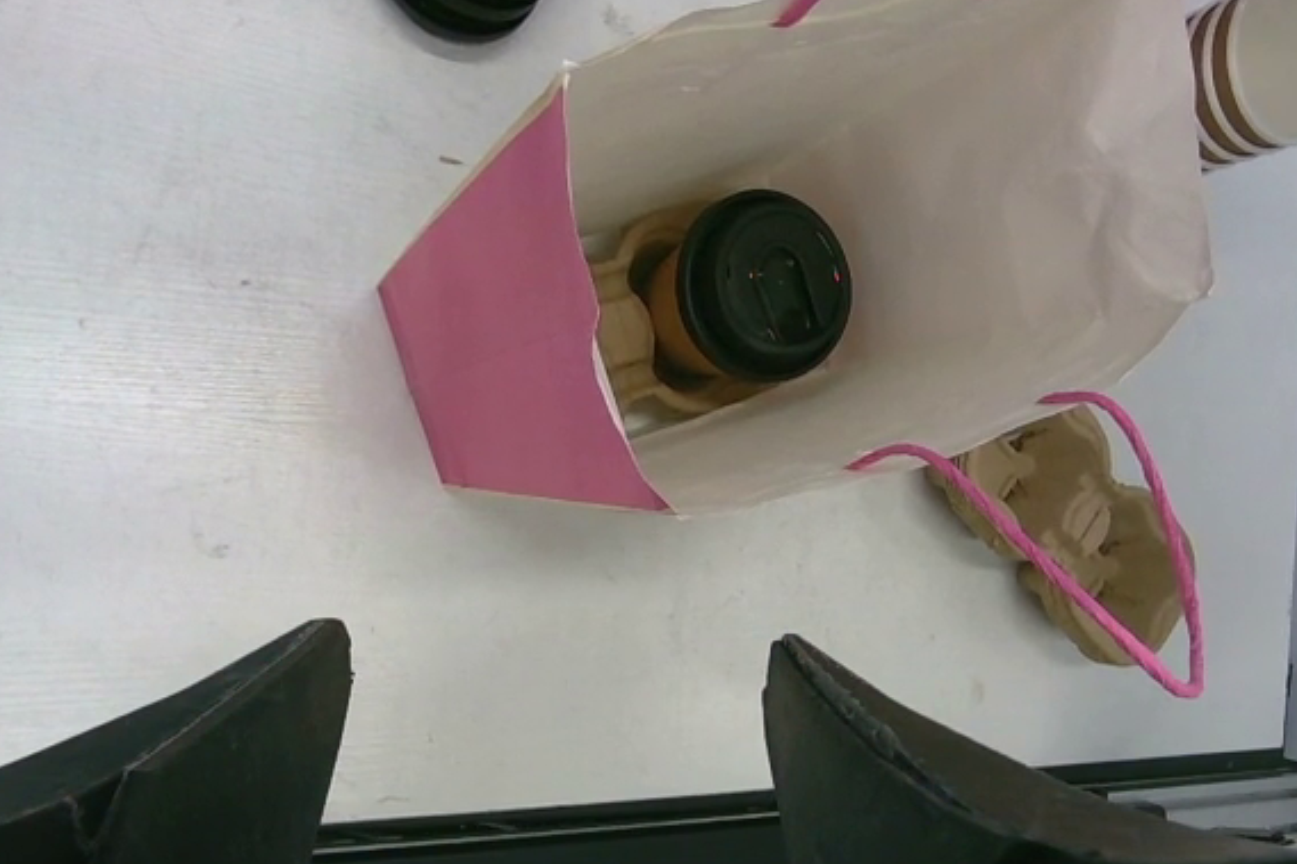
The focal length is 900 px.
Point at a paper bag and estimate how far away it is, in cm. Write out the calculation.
Pixel: (990, 144)
Edge pixels: (390, 325), (1196, 163)
Span in pixels = sqrt((1196 - 390)^2 + (325 - 163)^2) = 822 px
Actual span: about 32.6 cm
Distance from the camera = focal length * actual span / span in pixels = 900 * 32.6 / 822 = 35.7 cm
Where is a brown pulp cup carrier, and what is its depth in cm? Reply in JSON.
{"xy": [1047, 470], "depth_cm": 57.6}
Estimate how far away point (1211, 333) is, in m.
0.680
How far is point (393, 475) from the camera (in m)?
0.462
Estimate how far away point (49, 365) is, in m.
0.404
